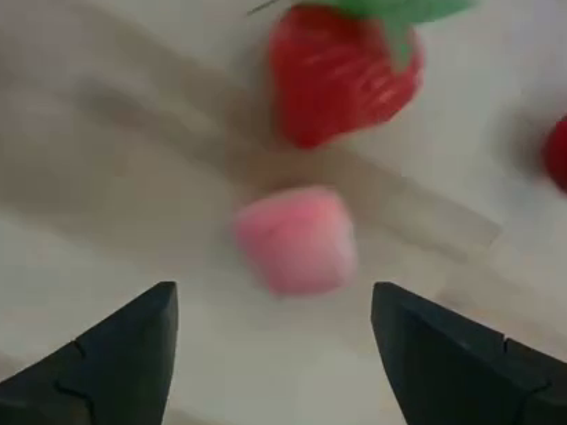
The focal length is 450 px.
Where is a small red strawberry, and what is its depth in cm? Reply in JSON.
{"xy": [346, 83], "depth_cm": 8.8}
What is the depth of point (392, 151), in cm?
12.0
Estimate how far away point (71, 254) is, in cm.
12.5
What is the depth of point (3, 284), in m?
0.127
